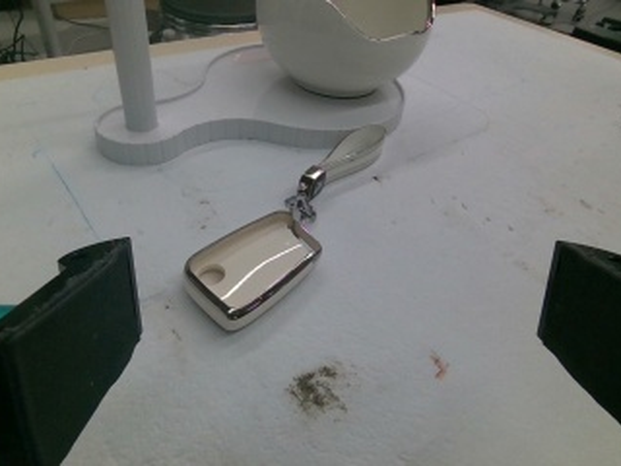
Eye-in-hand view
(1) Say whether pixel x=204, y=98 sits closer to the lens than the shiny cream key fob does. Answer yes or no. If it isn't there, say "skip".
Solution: no
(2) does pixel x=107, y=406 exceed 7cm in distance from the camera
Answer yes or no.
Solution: yes
